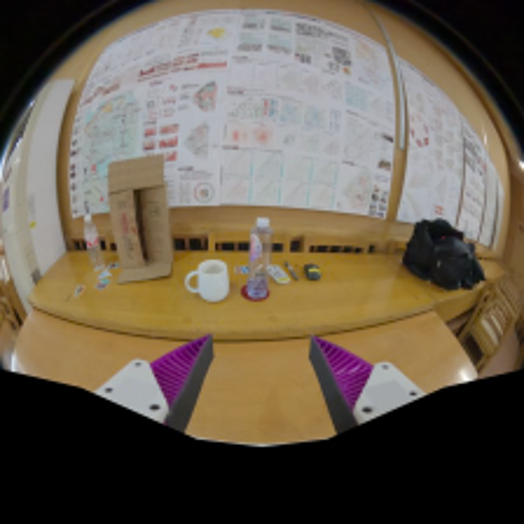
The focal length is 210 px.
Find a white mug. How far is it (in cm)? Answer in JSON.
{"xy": [214, 279], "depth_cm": 53.1}
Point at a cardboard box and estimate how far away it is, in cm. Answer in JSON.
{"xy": [136, 188], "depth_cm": 55.4}
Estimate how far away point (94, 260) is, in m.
0.614
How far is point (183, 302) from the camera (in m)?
0.556
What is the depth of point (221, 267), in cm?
57.7
